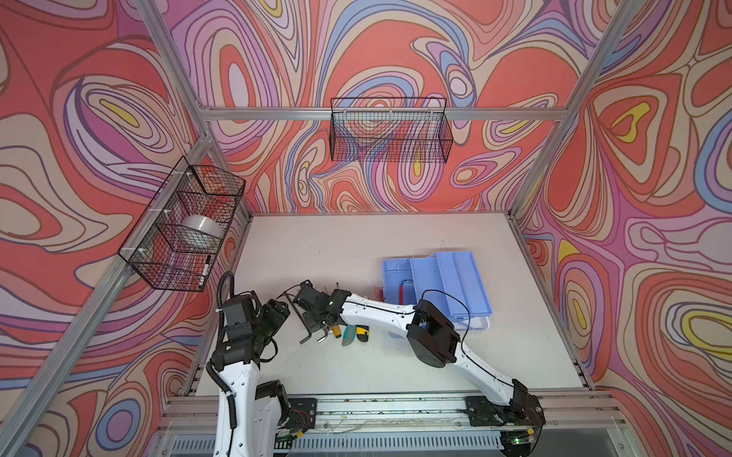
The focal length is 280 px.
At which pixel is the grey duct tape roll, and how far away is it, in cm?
(206, 224), 75.3 cm
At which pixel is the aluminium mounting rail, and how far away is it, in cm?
(181, 413), 75.9 cm
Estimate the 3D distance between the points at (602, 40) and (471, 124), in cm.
38.7
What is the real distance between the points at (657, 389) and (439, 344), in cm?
54.7
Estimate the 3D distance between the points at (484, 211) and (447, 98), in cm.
57.7
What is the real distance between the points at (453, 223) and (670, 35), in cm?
79.2
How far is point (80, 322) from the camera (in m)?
0.527
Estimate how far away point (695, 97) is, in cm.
57.9
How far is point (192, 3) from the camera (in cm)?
71.9
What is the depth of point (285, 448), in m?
0.724
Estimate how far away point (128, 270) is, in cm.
61.5
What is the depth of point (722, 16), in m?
0.531
